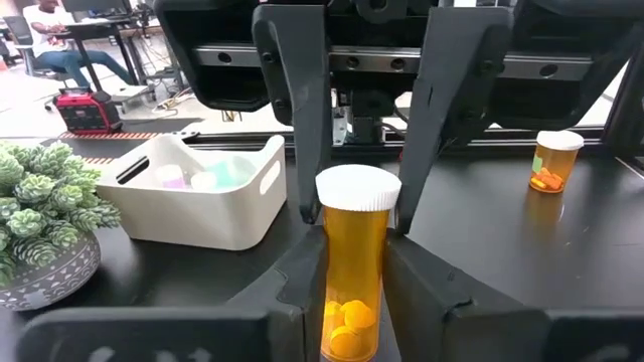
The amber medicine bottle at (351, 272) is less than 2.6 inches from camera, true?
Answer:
No
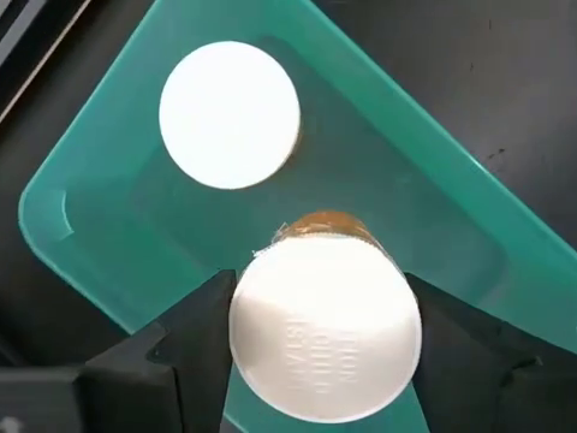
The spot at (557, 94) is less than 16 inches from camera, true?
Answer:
Yes
